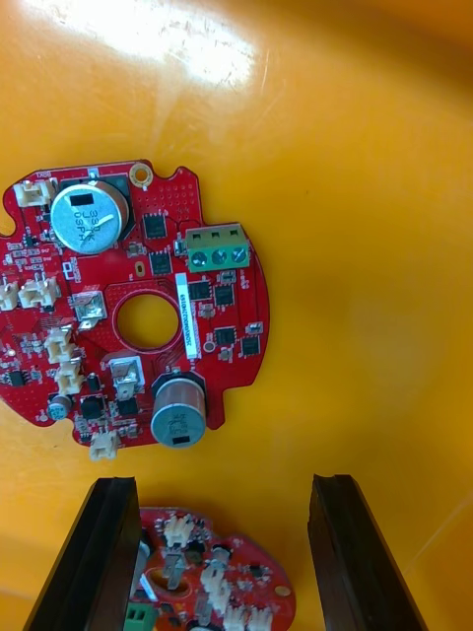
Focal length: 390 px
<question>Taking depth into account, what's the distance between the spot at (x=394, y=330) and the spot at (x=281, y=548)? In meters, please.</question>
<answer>0.107 m</answer>
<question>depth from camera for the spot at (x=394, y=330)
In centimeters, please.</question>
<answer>12.2 cm</answer>
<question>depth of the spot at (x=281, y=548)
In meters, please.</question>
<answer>0.162 m</answer>
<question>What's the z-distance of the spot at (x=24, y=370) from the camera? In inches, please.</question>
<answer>4.7 in</answer>
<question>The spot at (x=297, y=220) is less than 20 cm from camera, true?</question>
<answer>yes</answer>
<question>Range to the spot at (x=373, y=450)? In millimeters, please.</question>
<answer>140 mm</answer>
